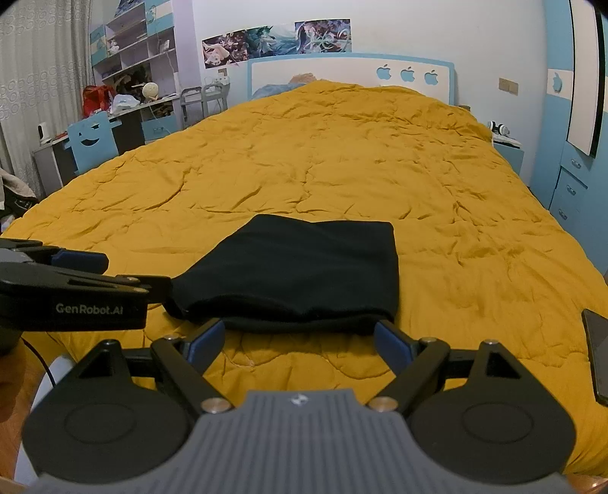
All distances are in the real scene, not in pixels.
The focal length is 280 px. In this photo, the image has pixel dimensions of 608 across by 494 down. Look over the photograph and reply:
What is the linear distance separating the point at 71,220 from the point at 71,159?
5.403ft

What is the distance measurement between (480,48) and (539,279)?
1992 millimetres

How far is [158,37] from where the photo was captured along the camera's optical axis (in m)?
1.580

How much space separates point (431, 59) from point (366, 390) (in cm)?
207.6

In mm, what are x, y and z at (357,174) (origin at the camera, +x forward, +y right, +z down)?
(666, 140, -199)

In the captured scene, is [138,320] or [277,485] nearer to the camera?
[277,485]

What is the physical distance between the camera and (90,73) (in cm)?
177.0

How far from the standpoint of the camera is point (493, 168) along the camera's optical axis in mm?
776

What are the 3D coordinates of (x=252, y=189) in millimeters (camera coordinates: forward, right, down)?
(631, -107, -151)

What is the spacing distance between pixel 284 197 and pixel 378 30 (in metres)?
1.767

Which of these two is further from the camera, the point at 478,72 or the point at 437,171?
the point at 478,72

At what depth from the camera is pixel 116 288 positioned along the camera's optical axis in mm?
124

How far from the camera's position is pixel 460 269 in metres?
0.327

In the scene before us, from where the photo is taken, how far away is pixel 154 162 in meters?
0.862

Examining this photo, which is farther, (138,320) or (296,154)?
(296,154)

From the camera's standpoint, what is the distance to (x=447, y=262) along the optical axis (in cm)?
34.7

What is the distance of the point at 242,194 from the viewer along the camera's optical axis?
61.4 centimetres
